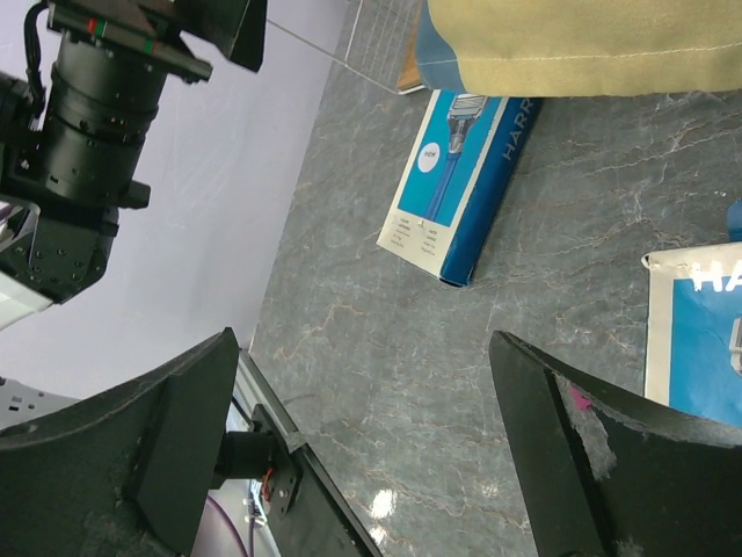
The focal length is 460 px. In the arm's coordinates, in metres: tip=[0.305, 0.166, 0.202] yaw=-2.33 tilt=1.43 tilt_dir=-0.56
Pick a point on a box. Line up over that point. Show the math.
Box: pixel (472, 136)
Spot straight below the gripper: (649, 403)
Offset right in the image ~ -0.064 m
Offset up in the image ~ 0.224 m
Image right, in the arm's axes = (cos(yaw), sin(yaw)) = (cos(-2.33), sin(-2.33)) = (-0.688, -0.725)
Image up, in the arm's axes = (-sin(yaw), cos(yaw)) = (0.725, -0.688)
Move = offset right * image right + offset up * image up = -0.064 * (-0.688, -0.725) + 0.224 * (0.725, -0.688) = (0.206, -0.108) m
New position = tip + move = (0.305, 0.166) + (0.206, -0.108) = (0.511, 0.058) m
Distance to move = sqrt(0.206**2 + (-0.108)**2) = 0.233 m
Lined up already (within 0.02 m)? 0.233 >= 0.02, so no
